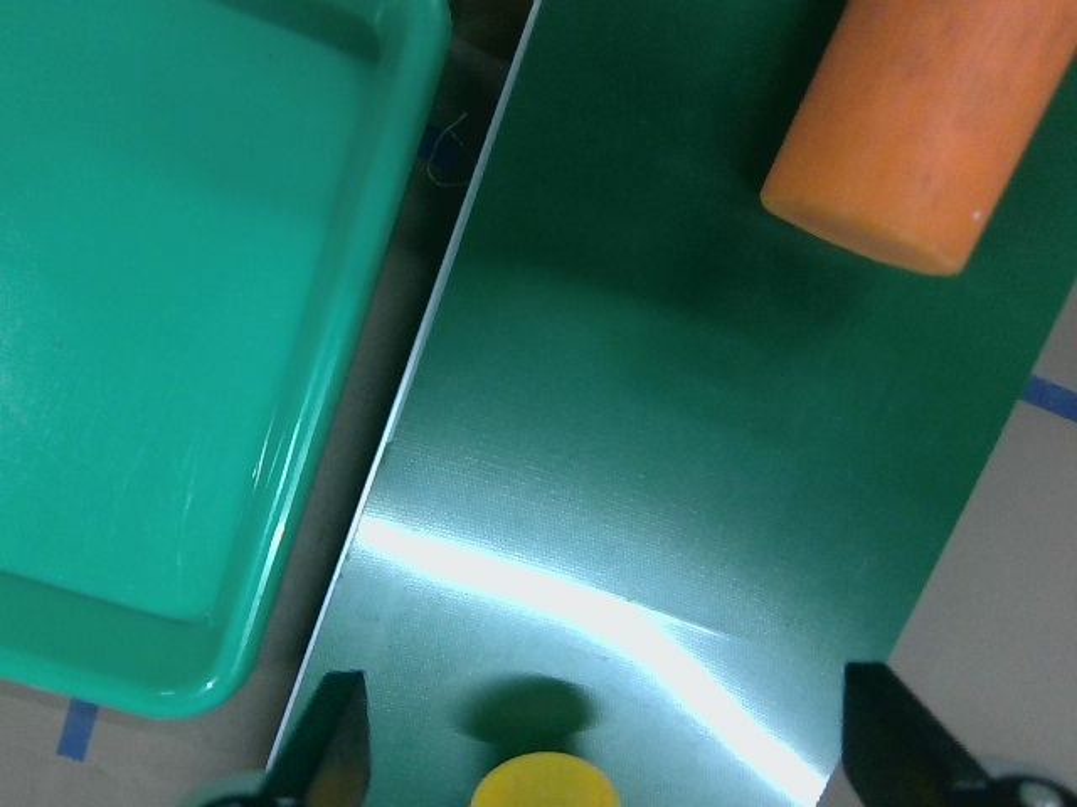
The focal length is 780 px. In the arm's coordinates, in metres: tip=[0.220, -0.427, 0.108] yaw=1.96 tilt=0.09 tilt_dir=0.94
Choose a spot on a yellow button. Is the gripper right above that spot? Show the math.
Yellow button: pixel (532, 780)
Where the gripper would land: (579, 597)
Gap right in the picture ≈ -0.013 m
Gap up in the picture ≈ -0.043 m
Picture right, in the arm's axes = (cos(yaw), sin(yaw)) = (cos(1.96), sin(1.96)) = (-0.379, 0.925)
Picture up, in the arm's axes = (-sin(yaw), cos(yaw)) = (-0.925, -0.379)
Move = gap right × picture right + gap up × picture up = -0.013 × (-0.379, 0.925) + (-0.043) × (-0.925, -0.379) = (0.045, 0.004) m
Target = tip + move = (0.220, -0.427) + (0.045, 0.004) = (0.265, -0.423) m
Distance to move = √(0.045² + 0.004²) = 0.045 m
Lined up (within 0.02 m)? 0.045 ≥ 0.02, so no
